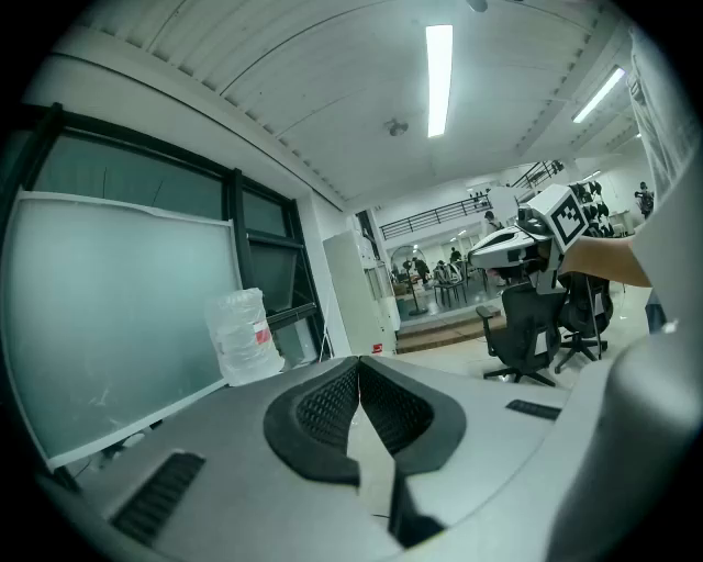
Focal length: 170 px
The image puts the bottle at pixel (243, 335) at a depth of 0.59 m.
Measured from the camera, the surface at (298, 330) is 2.02 m away.
Weighing the surface at (371, 160) against the surface at (213, 333) for camera distance, the nearer is the surface at (213, 333).
The camera's distance to the surface at (344, 180) comes out to 2.37 m.
Relative to the camera, the surface at (397, 310) is deeper than the surface at (269, 183) by 1.35 m.
The image puts the surface at (486, 189) at a depth of 5.35 m.
